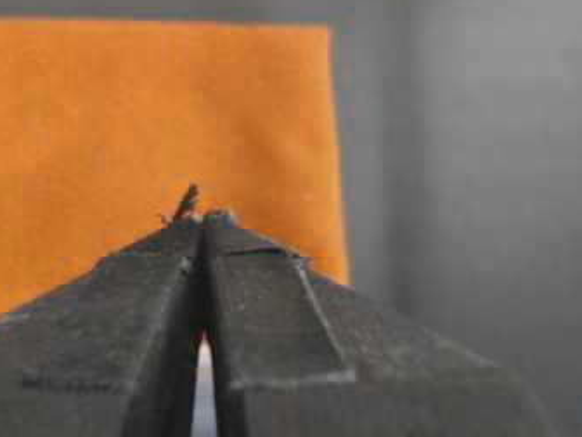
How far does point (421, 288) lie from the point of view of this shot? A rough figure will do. around 44 centimetres
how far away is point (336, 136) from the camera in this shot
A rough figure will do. around 47 centimetres
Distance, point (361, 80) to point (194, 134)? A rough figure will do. around 8 centimetres
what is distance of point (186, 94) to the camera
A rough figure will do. around 46 centimetres
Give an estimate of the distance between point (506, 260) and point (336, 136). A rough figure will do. around 9 centimetres
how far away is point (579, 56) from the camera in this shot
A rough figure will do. around 50 centimetres
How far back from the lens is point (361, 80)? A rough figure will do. around 48 centimetres
